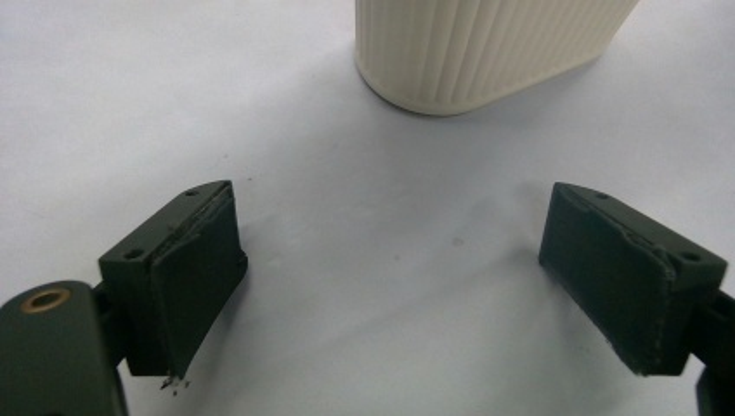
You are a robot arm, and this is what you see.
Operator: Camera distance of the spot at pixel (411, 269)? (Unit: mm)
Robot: Approximately 103 millimetres.
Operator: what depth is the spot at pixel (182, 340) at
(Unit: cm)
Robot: Approximately 6.7 centimetres.
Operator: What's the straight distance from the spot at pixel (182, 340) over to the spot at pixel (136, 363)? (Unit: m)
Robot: Approximately 0.008 metres.
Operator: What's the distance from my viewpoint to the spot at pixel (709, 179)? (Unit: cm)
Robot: Approximately 11.7 centimetres.
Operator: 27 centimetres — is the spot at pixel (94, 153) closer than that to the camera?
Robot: Yes.
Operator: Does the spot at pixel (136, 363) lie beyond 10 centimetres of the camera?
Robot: No.
